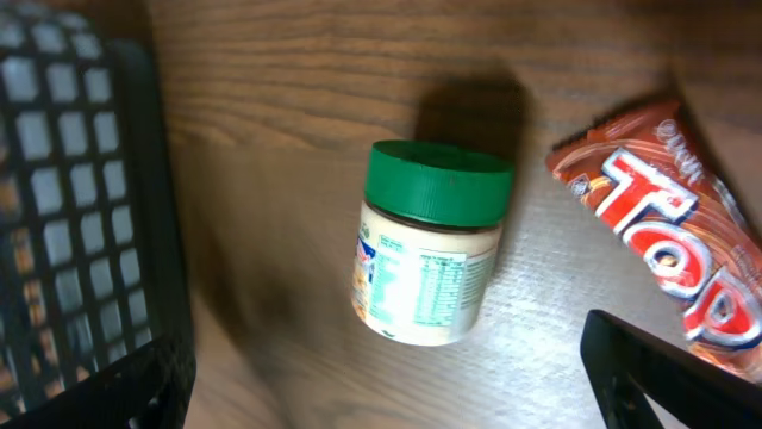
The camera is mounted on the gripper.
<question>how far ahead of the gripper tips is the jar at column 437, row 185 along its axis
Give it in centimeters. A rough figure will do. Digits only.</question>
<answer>7</answer>
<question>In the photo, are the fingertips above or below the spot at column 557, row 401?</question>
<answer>above</answer>
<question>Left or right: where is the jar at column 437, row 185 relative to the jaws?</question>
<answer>right</answer>
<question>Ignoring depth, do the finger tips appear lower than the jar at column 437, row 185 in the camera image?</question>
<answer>yes</answer>
